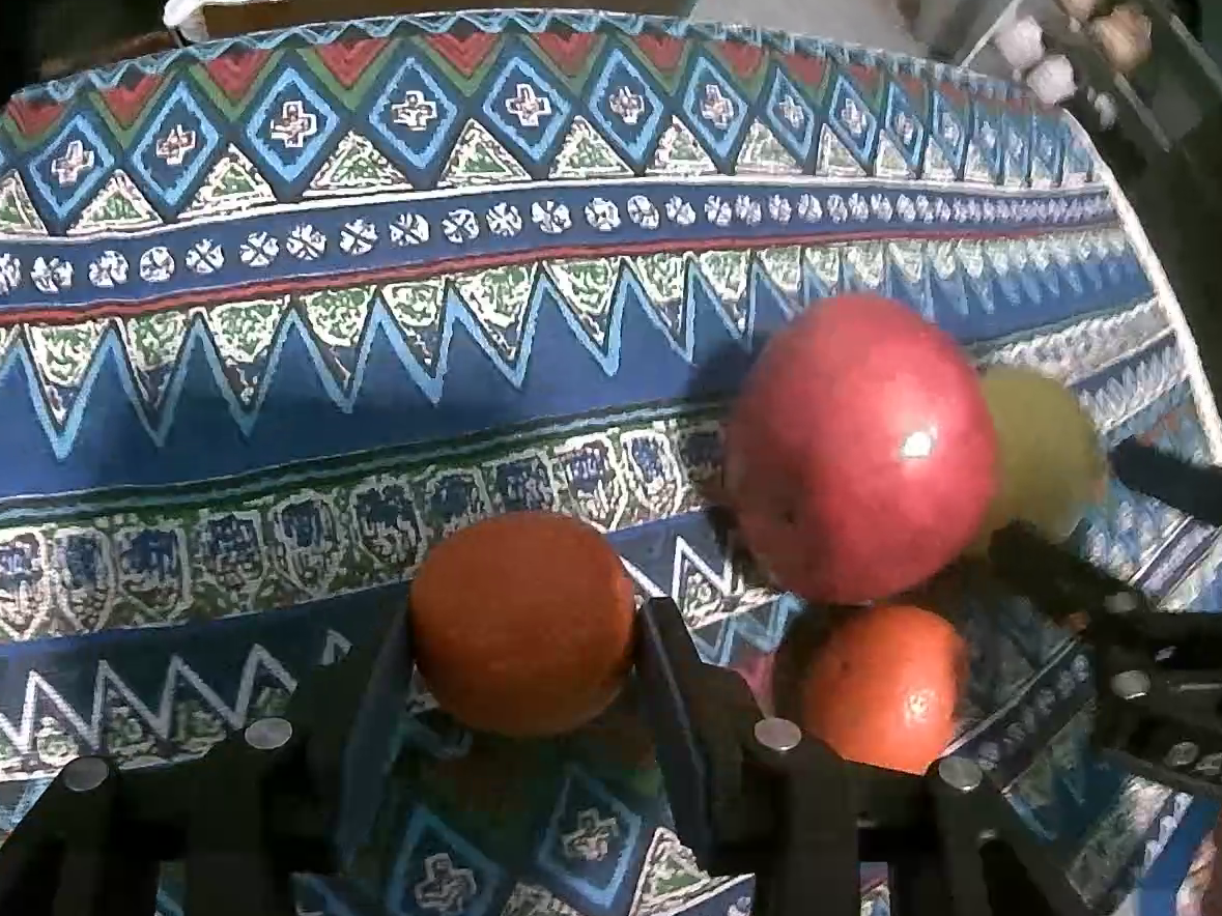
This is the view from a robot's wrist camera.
For my lab report, what is the width of the orange? Answer in centimetres.
A gripper closing on the orange needs an opening of about 3.9 centimetres.

Estimate how far from the lens the orange is. Answer in centimetres.
In camera coordinates, the orange has a depth of 10.5 centimetres.

